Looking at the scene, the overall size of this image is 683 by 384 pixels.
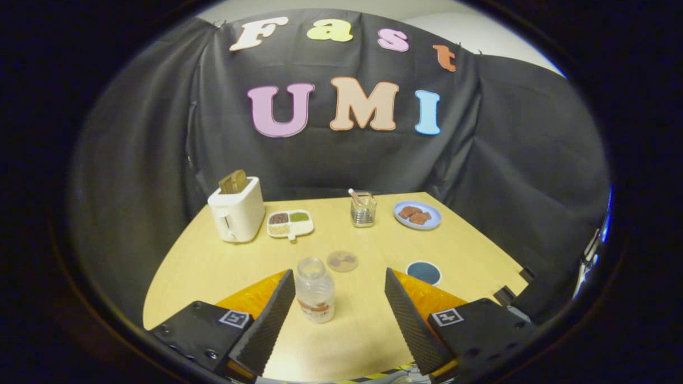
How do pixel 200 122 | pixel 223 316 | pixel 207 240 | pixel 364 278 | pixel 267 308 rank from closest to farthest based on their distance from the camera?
1. pixel 223 316
2. pixel 267 308
3. pixel 364 278
4. pixel 207 240
5. pixel 200 122

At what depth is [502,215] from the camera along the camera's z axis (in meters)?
0.80

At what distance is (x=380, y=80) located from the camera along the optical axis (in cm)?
72.3

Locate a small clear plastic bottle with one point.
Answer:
(314, 293)

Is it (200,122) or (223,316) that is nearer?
(223,316)

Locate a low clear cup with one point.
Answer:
[342,261]

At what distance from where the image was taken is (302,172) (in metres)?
0.86

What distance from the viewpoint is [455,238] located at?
0.54m

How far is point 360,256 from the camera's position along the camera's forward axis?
47.3cm

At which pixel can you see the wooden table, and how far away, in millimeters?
[217,262], 389 millimeters

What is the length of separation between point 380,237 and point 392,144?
1.861ft

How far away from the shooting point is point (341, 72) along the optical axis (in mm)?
675

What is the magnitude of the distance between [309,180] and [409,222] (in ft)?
1.68

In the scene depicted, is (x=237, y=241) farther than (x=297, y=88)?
No

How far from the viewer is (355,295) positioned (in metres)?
0.34

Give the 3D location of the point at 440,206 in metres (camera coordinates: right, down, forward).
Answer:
(0.471, 0.071, 0.784)

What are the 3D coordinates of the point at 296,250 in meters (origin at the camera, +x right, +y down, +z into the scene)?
(-0.126, 0.185, 0.479)

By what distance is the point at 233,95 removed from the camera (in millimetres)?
616

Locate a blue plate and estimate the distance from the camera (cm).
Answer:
(428, 225), 59.6 cm

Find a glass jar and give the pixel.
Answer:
(363, 210)

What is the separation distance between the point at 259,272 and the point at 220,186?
0.31 meters

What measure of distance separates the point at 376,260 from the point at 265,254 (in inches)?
12.01

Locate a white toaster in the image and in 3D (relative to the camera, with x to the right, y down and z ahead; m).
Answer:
[237,214], at (-0.281, 0.065, 0.435)
